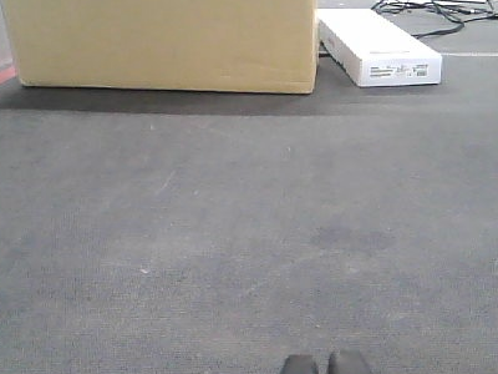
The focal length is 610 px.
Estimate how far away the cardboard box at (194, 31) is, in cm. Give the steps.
True size ~ 45.0 cm
Edges: (9, 31), (315, 31)
Size in pixels = 315 - 9 = 306 px
Depth = focal length * true size / size in pixels = 610 * 45.0 / 306 = 89.7 cm
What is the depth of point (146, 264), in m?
0.48
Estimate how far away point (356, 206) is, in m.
0.59
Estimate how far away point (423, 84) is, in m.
1.02
